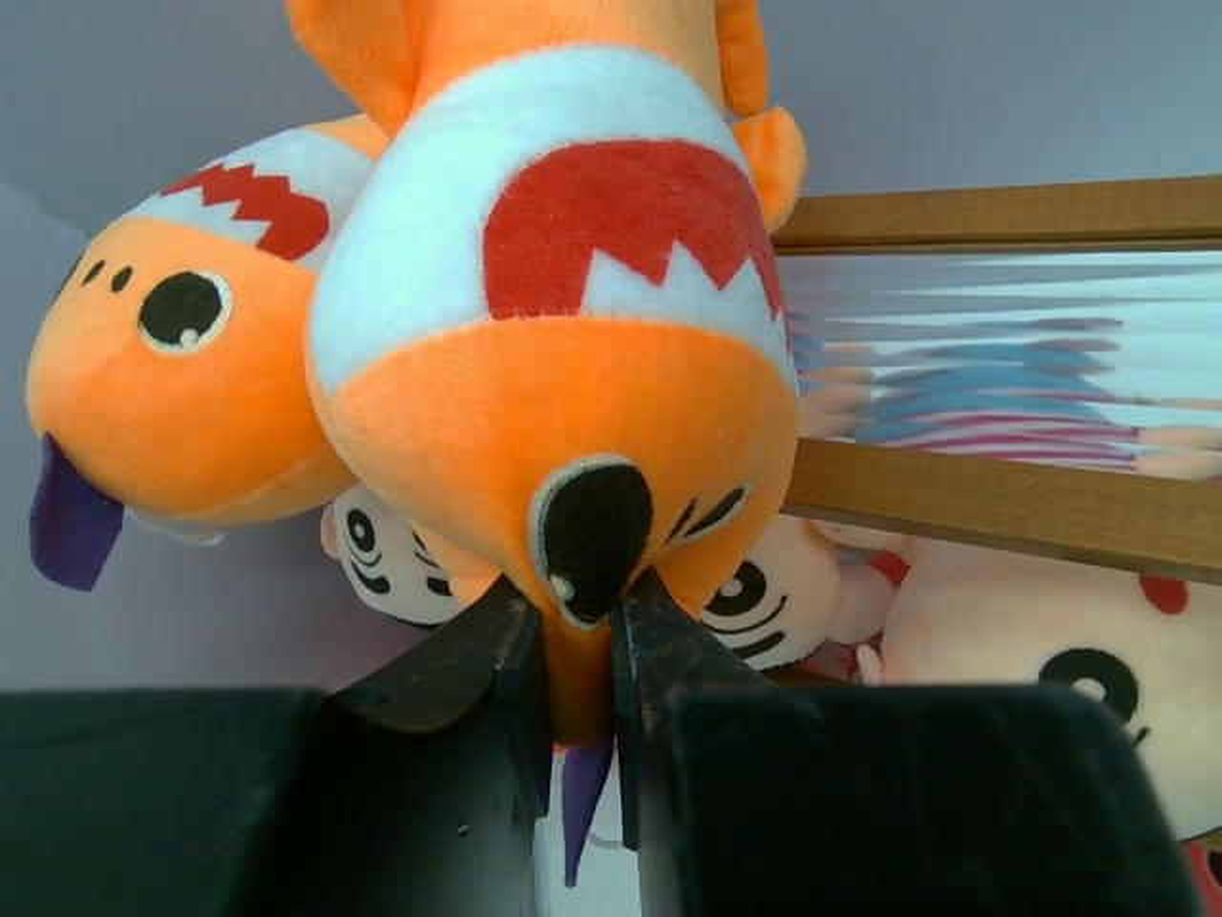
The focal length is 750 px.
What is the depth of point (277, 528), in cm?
41.2
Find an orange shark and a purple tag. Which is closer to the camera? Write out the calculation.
Orange shark: pixel (548, 362), depth ≈ 9.9 cm
Purple tag: pixel (73, 516), depth ≈ 18.9 cm
Compare the depths: 9.9 < 18.9
Closer to the camera: orange shark
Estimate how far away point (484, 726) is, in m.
0.067
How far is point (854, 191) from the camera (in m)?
0.418
